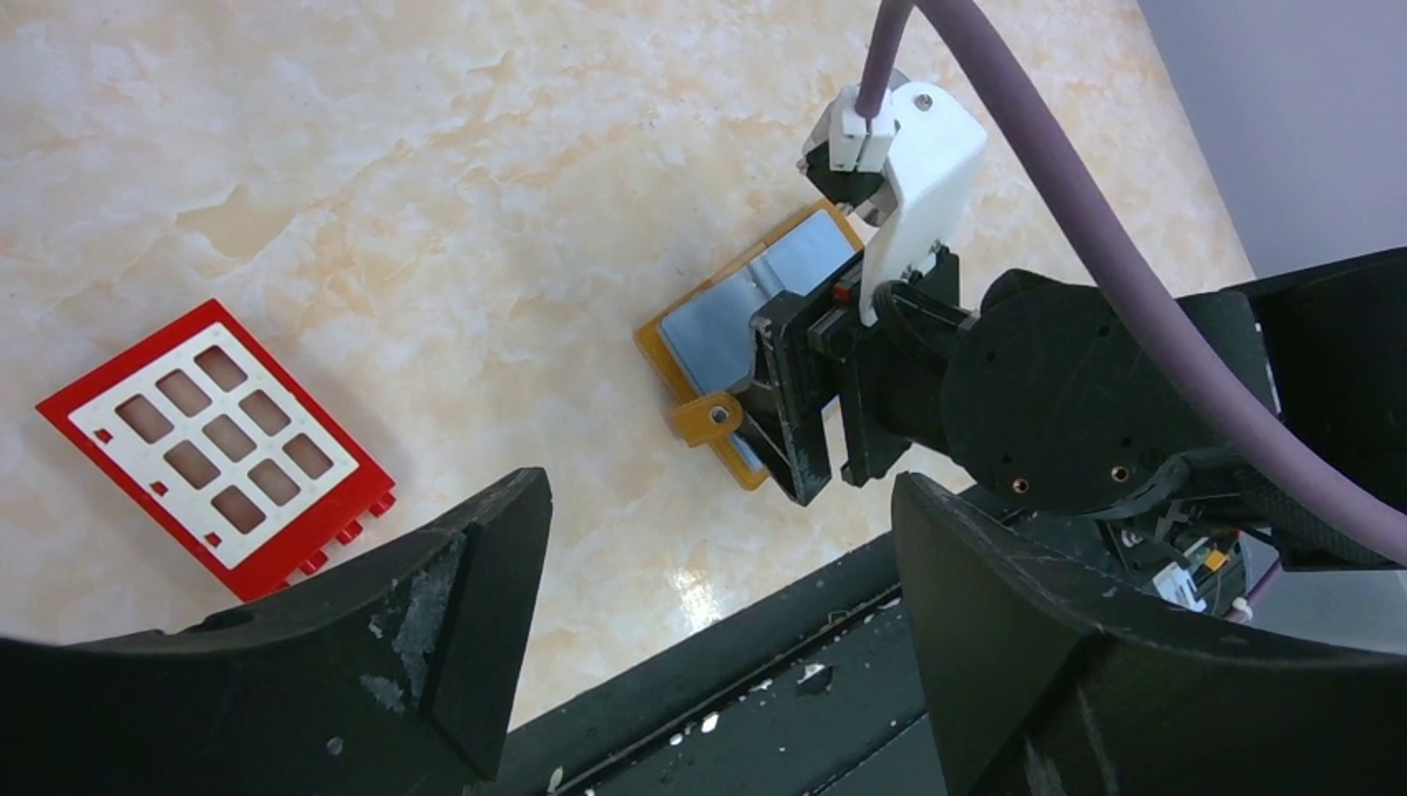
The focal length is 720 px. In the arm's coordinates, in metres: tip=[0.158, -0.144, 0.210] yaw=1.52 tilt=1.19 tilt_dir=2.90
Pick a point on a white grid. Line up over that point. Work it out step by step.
White grid: pixel (133, 455)
Spot straight below the gripper: (522, 549)
Error right in the picture ≈ -0.139 m
Error up in the picture ≈ 0.024 m
Picture right, in the arm's axes = (cos(yaw), sin(yaw)) = (cos(1.52), sin(1.52)) = (0.051, 0.999)
Picture up, in the arm's axes = (-sin(yaw), cos(yaw)) = (-0.999, 0.051)
Move = error right × picture right + error up × picture up = -0.139 × (0.051, 0.999) + 0.024 × (-0.999, 0.051) = (-0.031, -0.138) m
Target = tip + move = (0.158, -0.144) + (-0.031, -0.138) = (0.127, -0.282) m
Distance to move = √((-0.031)² + (-0.138)²) = 0.141 m
Already lined up (within 0.02 m)? 0.141 ≥ 0.02, so no
